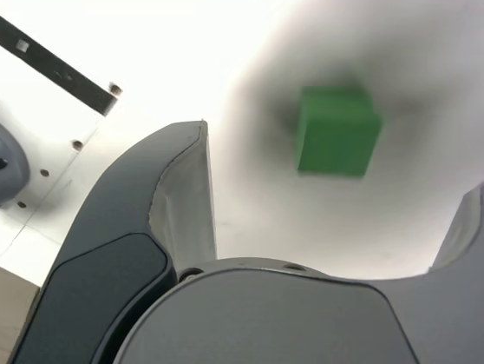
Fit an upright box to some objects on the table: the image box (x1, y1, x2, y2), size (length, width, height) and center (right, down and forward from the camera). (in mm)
green cube: [296, 88, 382, 177], [42, 40, 38], [54, -33, 214] mm

